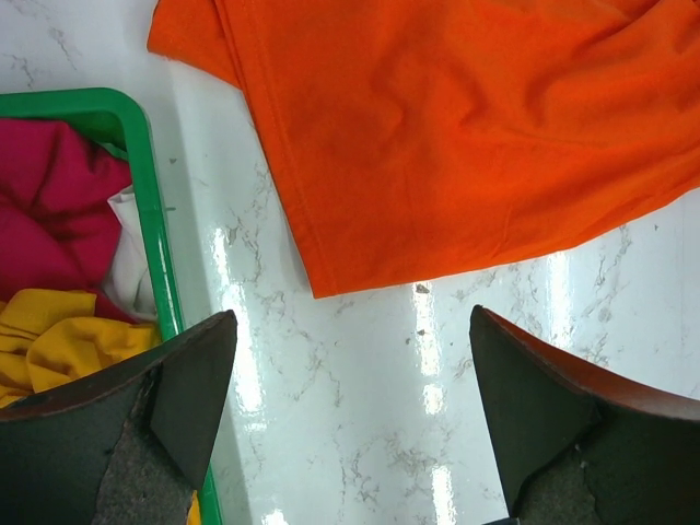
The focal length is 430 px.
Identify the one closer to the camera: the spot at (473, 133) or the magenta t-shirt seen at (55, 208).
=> I'd say the magenta t-shirt seen at (55, 208).
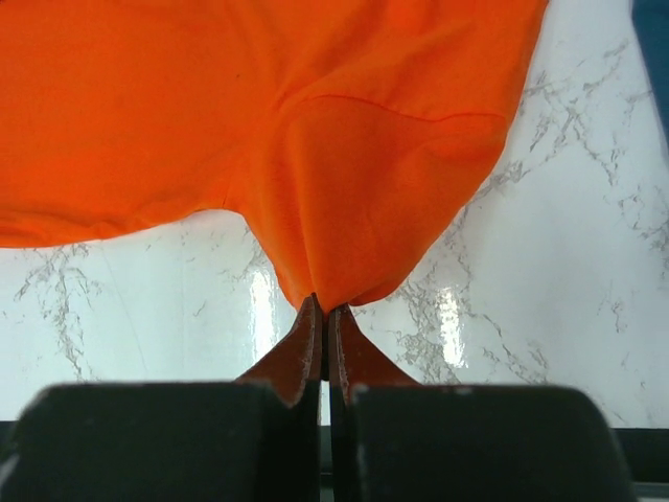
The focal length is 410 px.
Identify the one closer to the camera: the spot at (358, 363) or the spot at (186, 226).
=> I'd say the spot at (358, 363).
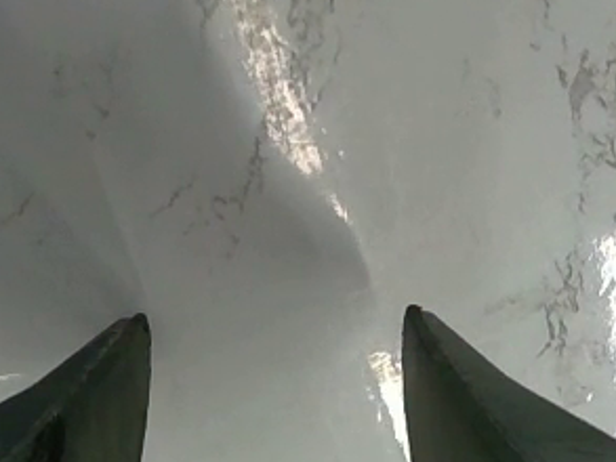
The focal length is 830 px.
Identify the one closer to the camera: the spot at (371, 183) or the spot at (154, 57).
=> I'd say the spot at (154, 57).
